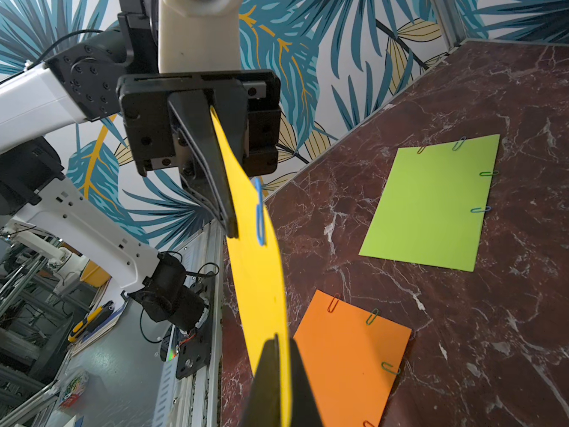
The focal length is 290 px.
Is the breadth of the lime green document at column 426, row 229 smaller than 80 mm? No
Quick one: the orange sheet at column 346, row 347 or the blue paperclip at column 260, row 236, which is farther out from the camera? The orange sheet is the more distant one.
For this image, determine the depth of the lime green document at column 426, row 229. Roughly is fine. About 39 cm from the camera.
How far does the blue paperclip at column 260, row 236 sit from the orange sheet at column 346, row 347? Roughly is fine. ~32 cm
